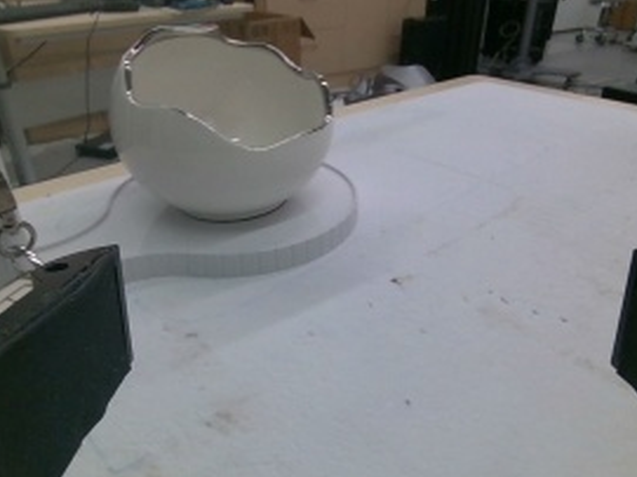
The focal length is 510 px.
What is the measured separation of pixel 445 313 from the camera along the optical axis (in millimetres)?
264

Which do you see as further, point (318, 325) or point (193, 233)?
point (193, 233)

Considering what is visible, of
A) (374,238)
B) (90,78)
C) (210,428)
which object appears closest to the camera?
(210,428)

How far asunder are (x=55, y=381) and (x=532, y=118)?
1.972ft

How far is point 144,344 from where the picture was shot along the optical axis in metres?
0.242

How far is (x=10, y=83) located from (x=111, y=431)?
1729 mm

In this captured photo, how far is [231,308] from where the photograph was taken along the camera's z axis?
0.266m

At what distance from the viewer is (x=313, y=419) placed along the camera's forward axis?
0.204 m

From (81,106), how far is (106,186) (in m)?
1.623

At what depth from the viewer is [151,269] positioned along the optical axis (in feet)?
0.945

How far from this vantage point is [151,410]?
208 mm

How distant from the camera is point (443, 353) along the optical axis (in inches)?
9.37

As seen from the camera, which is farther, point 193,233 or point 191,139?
point 193,233

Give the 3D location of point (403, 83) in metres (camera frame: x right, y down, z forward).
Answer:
(0.419, -0.768, 2.526)

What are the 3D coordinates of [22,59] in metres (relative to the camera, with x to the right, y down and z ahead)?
(-0.992, -0.598, 1.702)

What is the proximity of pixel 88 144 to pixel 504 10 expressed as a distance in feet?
9.148

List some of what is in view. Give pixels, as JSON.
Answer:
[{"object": "bowl", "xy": [222, 135]}]

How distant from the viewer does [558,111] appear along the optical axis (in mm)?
604
